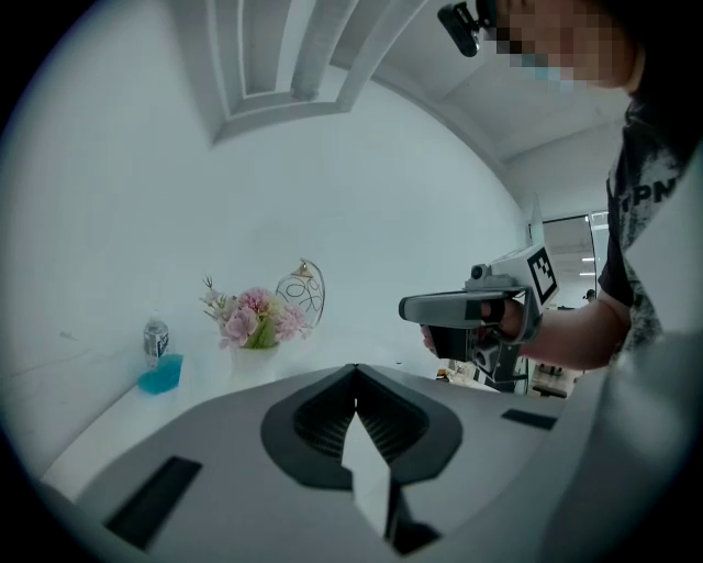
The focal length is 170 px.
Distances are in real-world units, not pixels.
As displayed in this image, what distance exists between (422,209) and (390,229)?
0.259m

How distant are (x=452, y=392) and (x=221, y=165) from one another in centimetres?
83.3

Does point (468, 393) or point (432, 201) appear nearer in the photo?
point (468, 393)

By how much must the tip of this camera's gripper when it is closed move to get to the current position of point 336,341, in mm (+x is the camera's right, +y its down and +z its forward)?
(-71, 177, 511)

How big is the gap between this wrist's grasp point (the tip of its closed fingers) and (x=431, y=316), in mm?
79

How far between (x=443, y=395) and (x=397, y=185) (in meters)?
0.879

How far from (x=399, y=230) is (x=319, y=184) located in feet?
1.329

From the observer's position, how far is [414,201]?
78.0 centimetres

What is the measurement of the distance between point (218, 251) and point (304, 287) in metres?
0.359

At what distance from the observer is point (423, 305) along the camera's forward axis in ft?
0.492

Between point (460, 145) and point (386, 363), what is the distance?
174.7cm

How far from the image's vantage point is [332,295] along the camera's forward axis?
0.615 metres

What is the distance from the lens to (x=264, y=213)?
52.1 cm

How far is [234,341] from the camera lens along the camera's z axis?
0.168 meters

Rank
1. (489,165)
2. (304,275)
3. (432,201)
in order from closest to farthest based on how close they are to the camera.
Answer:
(304,275), (432,201), (489,165)

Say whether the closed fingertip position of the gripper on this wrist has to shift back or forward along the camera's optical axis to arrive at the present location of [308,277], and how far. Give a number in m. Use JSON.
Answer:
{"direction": "forward", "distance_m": 0.319}

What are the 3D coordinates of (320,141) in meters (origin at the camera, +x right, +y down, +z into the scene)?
(-0.144, -0.622, 0.594)

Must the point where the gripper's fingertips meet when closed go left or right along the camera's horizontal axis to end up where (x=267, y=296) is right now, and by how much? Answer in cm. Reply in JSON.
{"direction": "left", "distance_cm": 12.6}

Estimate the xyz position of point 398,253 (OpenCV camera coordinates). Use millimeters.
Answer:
(207, -131, 734)

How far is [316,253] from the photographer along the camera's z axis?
23.37 inches

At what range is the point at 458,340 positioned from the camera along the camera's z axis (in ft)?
0.602

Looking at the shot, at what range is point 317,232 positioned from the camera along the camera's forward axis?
1.952ft

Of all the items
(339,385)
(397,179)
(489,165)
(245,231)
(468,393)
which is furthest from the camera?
(489,165)

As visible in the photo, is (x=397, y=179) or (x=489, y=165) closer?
(x=397, y=179)

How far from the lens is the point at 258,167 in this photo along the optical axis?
50.7 centimetres

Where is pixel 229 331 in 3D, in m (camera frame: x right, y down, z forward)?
(-0.145, 0.058, 0.164)

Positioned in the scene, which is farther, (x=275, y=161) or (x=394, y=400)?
(x=275, y=161)
